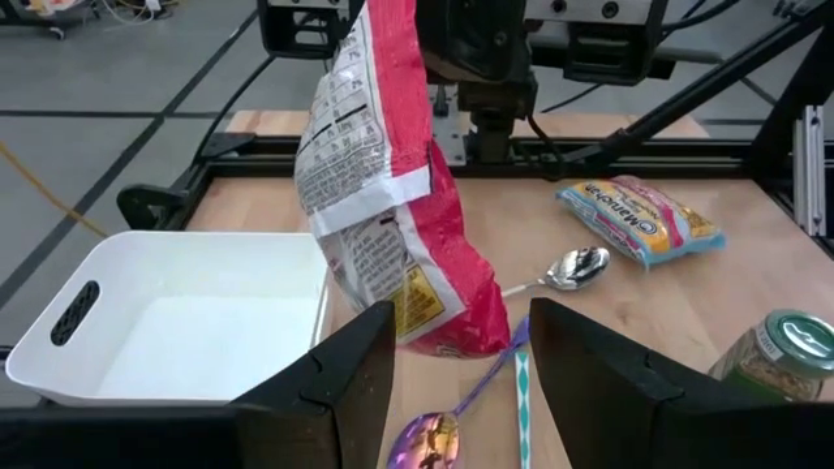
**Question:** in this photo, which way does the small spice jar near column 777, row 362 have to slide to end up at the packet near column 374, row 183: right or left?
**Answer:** Left

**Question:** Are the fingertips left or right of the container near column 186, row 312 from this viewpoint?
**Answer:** Right

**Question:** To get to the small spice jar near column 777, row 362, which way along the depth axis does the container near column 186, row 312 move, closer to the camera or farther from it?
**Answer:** Closer

